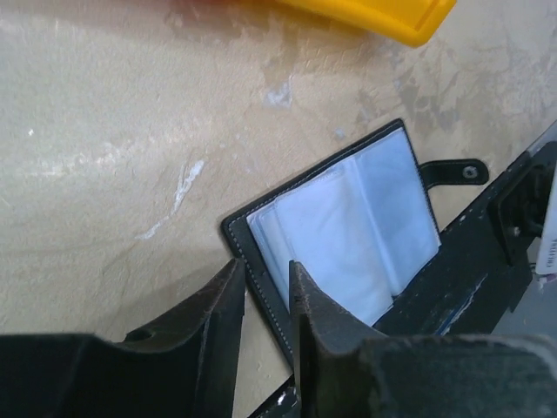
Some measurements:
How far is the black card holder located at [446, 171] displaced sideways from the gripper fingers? Right: 0.128 m.
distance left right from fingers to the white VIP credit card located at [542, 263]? Right: 0.288 m.
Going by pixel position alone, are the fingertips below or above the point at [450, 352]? Above.
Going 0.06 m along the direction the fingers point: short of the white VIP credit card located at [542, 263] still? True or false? True.
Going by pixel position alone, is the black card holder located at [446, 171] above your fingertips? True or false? True.
